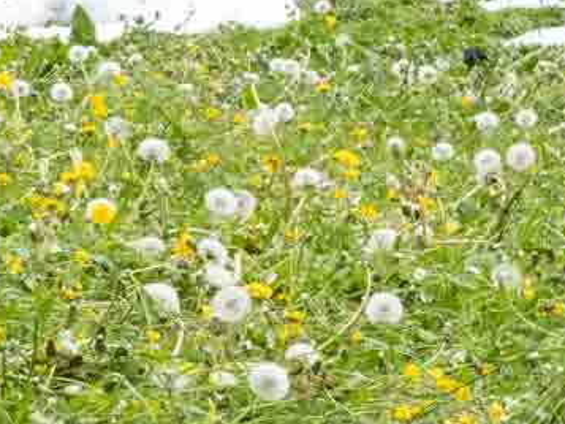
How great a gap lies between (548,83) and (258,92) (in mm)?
1919

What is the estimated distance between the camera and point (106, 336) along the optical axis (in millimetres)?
7537

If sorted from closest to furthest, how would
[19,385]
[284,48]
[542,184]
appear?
[19,385] → [542,184] → [284,48]

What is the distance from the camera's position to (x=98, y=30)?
17926mm

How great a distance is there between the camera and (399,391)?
7159mm

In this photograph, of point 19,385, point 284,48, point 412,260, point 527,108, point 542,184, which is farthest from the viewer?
point 284,48

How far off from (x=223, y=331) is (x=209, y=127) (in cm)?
444

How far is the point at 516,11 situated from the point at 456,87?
4.74 m

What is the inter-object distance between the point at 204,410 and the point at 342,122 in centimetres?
644

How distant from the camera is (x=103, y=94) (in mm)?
11847

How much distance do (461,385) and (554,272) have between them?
76.2 inches

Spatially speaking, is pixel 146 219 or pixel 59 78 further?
pixel 59 78

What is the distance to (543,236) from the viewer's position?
10219 mm

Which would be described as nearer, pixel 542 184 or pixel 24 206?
pixel 24 206

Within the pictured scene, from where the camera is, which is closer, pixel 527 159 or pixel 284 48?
pixel 527 159

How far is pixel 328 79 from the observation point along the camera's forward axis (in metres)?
14.9

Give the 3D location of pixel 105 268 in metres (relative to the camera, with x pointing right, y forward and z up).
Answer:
(-0.50, 8.54, -0.16)

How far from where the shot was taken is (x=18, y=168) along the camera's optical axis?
33.6 feet

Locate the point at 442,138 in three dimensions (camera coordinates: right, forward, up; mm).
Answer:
(670, 12600, 308)

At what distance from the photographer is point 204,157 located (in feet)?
36.6

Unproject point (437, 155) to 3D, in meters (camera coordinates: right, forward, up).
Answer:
(0.54, 10.55, 0.20)

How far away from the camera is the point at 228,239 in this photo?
360 inches

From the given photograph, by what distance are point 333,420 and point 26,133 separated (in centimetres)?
387
